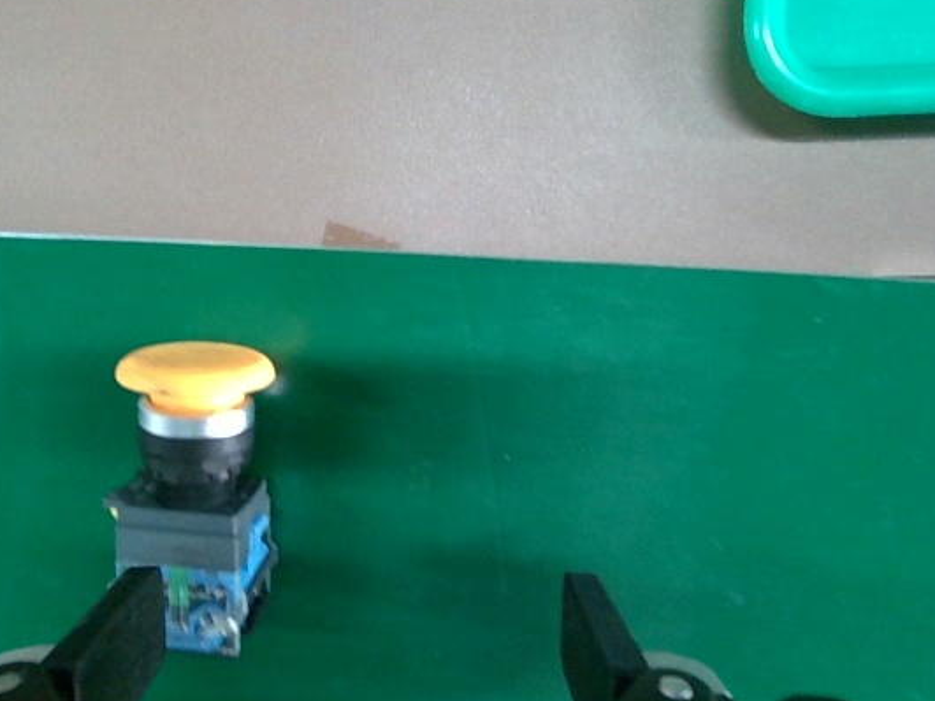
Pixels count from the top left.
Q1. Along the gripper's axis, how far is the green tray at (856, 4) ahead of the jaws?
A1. 3 inches.

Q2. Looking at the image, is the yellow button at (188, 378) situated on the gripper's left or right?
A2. Left.

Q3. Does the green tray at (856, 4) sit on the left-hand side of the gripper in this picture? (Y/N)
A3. N.

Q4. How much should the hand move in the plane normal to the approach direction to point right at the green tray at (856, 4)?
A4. 7 inches right, 7 inches up.

